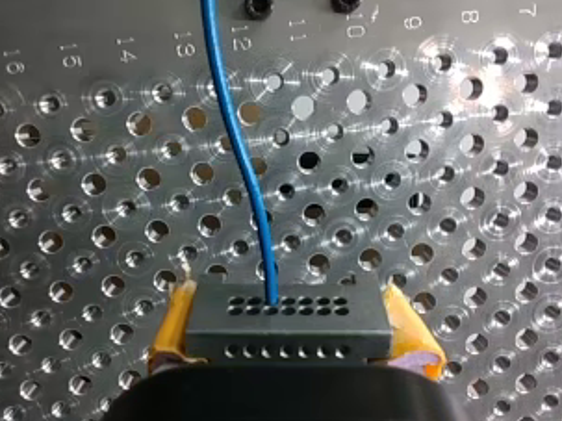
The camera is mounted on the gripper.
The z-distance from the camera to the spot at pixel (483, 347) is 0.226 meters.
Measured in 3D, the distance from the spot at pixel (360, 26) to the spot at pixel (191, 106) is 0.066 meters.
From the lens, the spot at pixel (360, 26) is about 0.197 meters away.
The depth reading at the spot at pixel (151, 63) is 0.198 meters.
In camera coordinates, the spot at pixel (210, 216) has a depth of 0.213 meters.
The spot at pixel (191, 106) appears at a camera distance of 0.202 meters.
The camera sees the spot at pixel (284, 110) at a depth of 0.203 meters.
